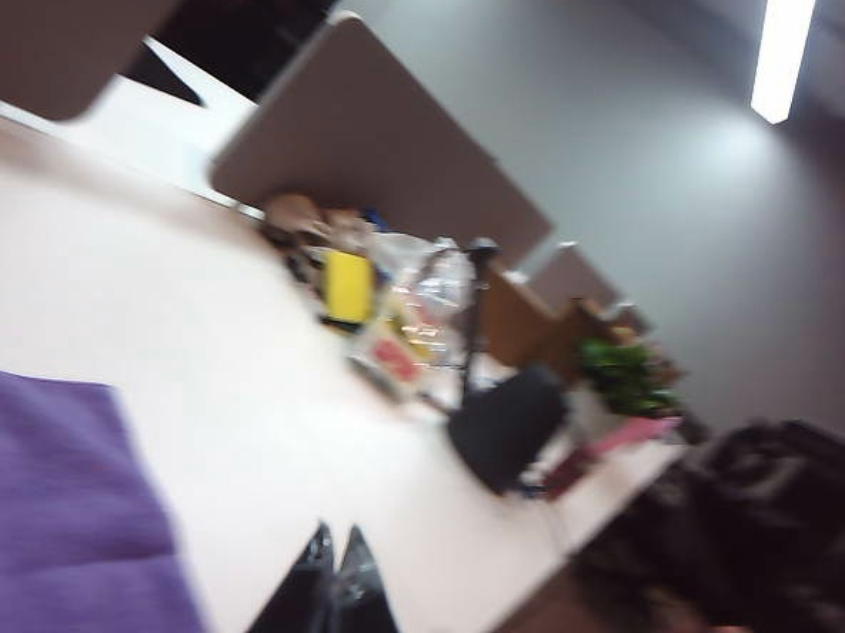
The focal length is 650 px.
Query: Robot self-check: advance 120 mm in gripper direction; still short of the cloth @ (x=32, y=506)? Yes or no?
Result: yes
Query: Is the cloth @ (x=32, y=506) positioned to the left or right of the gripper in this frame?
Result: left
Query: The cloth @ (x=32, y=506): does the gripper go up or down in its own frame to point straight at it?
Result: down
